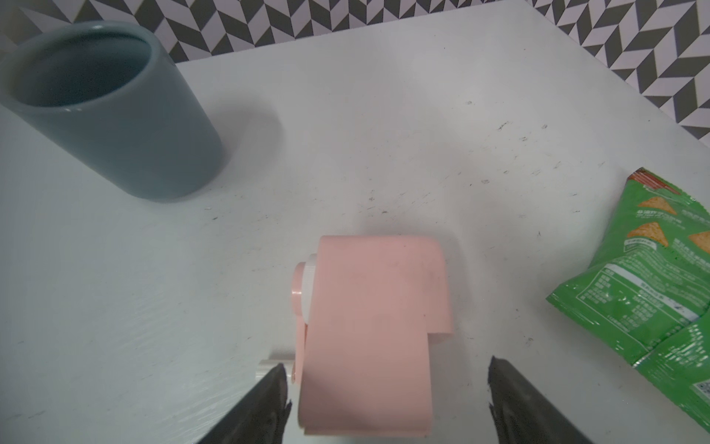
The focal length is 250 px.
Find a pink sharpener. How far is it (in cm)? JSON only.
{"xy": [372, 307], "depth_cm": 10.6}
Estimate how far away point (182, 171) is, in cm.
17.5
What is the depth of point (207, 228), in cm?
17.7
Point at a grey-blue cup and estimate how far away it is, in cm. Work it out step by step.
Location: (127, 134)
Edges: (79, 160), (161, 45)
Span in the image = √((161 − 79)² + (160 − 45)²) = 141 px
Real span ≈ 8.0 cm
Distance = focal length × real span ÷ span in the image = 250 × 8.0 ÷ 141 = 14.2 cm
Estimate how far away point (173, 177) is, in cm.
17.3
